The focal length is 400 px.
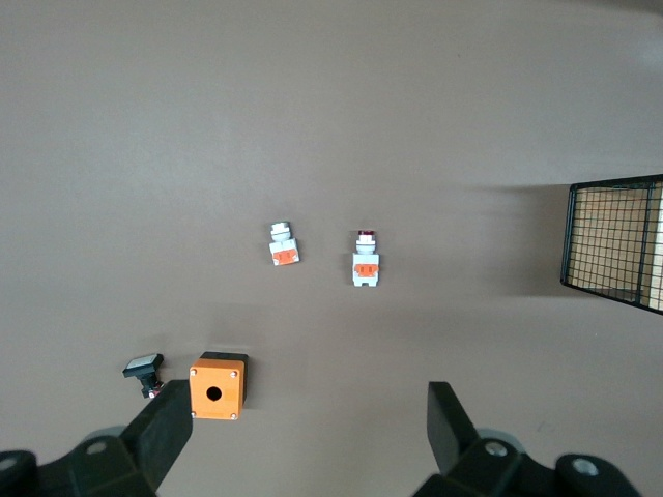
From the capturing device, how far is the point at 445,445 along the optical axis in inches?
4.98

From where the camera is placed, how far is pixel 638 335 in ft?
2.107

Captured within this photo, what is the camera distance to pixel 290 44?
1.915 ft

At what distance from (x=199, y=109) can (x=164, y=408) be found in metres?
0.552

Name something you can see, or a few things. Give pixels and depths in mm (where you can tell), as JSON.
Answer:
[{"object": "red button", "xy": [366, 259], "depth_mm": 591}, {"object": "black wire basket", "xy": [617, 243]}]

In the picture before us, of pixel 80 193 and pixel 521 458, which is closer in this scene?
pixel 521 458

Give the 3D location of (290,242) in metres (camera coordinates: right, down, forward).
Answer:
(-0.065, -0.015, 0.589)

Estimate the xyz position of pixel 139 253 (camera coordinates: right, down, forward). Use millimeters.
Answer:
(-299, 0, 612)

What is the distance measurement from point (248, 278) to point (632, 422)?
0.671 meters

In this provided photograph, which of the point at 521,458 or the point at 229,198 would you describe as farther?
the point at 229,198

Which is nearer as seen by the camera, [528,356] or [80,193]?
[80,193]

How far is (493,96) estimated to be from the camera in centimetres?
59.8

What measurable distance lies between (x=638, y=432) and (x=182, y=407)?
796mm

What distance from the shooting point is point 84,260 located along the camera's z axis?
0.611 m

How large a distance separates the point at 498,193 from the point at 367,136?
8.66 inches

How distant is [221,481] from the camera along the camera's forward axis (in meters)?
0.657

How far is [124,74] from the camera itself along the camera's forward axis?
58.3cm

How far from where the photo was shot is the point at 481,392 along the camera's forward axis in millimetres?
648
